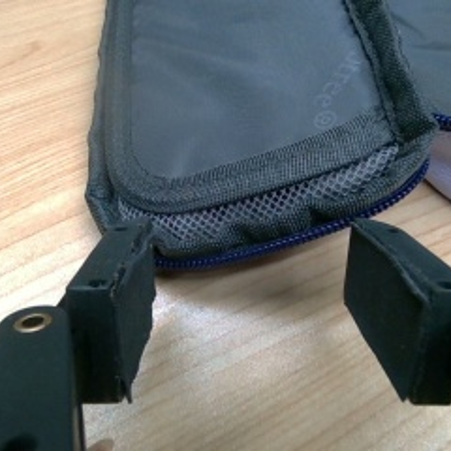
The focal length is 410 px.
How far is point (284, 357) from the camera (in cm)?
11.2
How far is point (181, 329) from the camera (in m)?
0.116
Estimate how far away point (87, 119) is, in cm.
16.5
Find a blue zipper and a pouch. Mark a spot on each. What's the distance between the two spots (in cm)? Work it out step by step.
Blue zipper: at (256, 250), depth ≈ 10.5 cm
Pouch: at (264, 126), depth ≈ 12.1 cm
Offset across the image ≈ 3.6 cm
Depth offset = 12.1 - 10.5 = 1.6 cm
Distance = √(offset across the image² + depth offset²) = √(3.6² + 1.6²) = 3.9 cm
